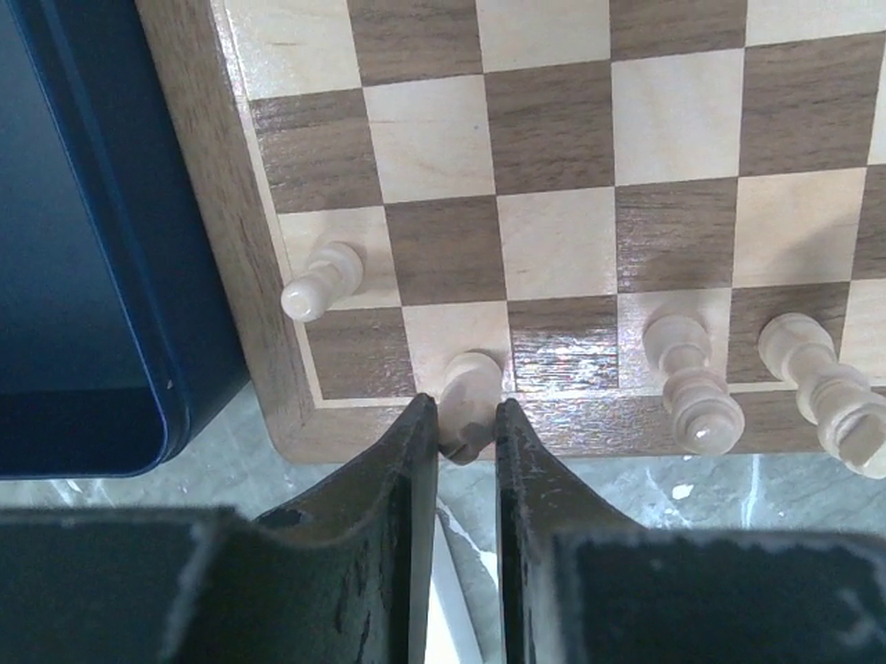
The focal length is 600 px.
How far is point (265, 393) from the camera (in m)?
0.191
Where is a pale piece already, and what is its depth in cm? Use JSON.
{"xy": [853, 414], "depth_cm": 12.3}
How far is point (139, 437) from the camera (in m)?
0.183
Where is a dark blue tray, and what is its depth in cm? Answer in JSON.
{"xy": [79, 370], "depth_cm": 22.2}
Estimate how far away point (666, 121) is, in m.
0.145
